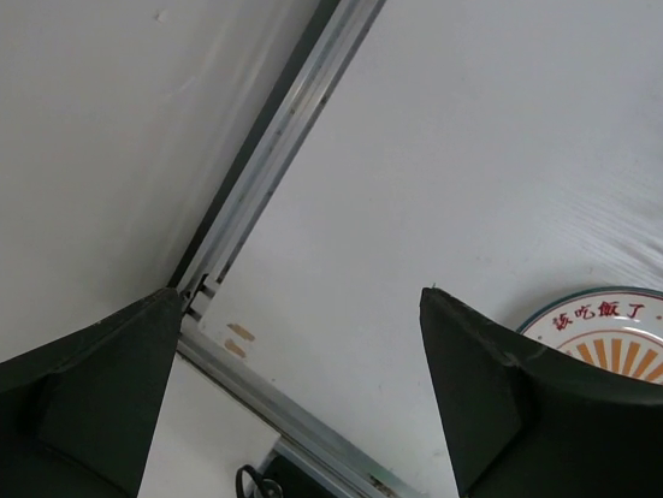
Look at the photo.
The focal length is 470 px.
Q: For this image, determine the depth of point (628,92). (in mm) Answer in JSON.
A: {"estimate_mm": 403}
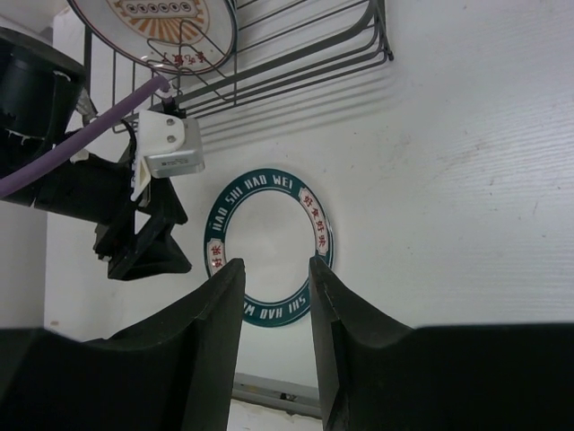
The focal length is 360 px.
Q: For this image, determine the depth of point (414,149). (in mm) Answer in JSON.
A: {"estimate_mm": 347}
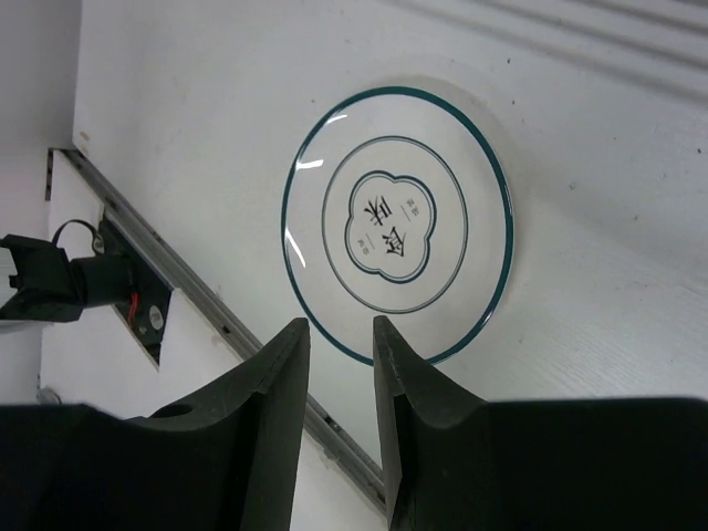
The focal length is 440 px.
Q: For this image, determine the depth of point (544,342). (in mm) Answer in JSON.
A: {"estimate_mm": 242}
